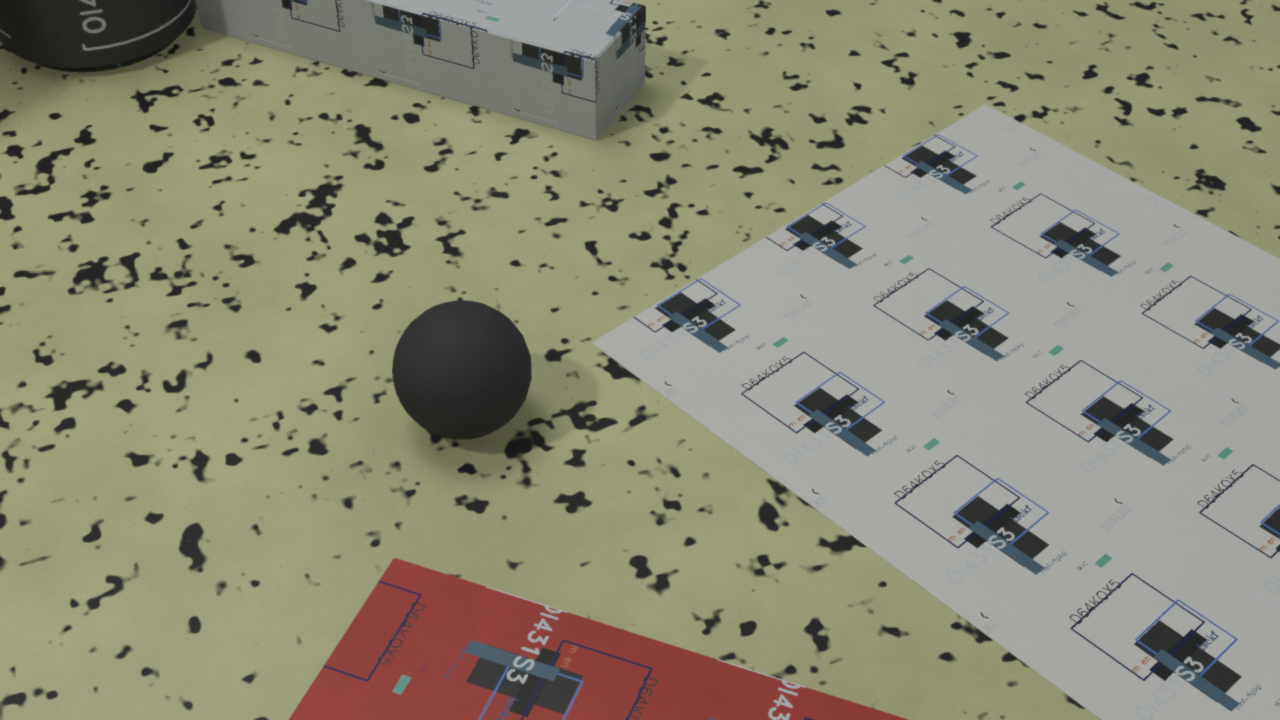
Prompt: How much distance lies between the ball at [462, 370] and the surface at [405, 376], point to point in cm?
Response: Around 1.9cm

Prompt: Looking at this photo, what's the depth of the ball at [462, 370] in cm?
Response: Around 49.0cm

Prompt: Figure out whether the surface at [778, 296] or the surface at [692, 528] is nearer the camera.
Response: The surface at [692, 528]

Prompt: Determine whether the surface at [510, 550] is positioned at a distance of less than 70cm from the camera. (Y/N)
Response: Y

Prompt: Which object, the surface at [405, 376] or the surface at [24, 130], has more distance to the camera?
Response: The surface at [24, 130]

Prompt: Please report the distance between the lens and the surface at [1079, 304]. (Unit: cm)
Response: Around 57.0cm

